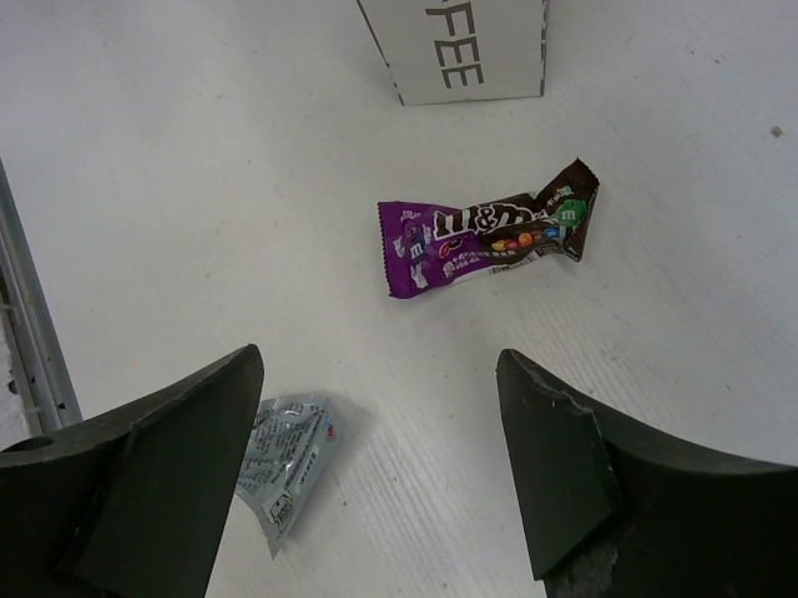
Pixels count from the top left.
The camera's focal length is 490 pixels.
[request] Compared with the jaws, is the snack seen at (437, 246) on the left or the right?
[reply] right
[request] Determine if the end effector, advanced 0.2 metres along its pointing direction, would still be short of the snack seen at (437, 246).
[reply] no
